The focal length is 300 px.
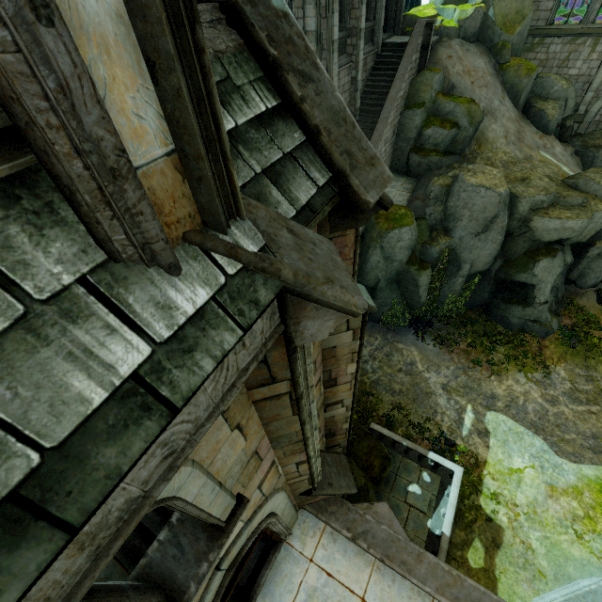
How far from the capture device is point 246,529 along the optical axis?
4.24 m

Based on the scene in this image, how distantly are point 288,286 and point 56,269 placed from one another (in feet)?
3.84

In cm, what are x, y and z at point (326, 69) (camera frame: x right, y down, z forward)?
(117, -1046, 1358)

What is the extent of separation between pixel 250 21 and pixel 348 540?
9.74 m

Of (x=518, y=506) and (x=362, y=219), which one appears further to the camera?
(x=518, y=506)

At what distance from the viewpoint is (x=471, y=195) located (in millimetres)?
14461

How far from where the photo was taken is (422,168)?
1864cm

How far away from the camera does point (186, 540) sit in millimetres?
3328

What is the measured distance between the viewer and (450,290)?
17875 mm

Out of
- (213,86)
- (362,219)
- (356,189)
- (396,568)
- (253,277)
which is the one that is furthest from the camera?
(396,568)

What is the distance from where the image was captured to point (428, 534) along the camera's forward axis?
36.0 feet

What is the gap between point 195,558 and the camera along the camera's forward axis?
10.6 ft

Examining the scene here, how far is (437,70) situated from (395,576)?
74.7 ft

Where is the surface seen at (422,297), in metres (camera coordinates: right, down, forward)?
(6.94, -0.19, 17.16)

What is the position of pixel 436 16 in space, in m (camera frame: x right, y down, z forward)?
(8.69, -18.18, 19.23)

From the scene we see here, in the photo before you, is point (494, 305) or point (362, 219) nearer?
point (362, 219)

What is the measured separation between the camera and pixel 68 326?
3.92 feet

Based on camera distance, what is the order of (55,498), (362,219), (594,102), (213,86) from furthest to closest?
(594,102) > (362,219) > (213,86) > (55,498)

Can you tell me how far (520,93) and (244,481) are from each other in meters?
26.0

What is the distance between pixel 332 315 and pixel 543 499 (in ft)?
52.7

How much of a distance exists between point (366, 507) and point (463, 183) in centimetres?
1451

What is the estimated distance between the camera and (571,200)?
1498 cm
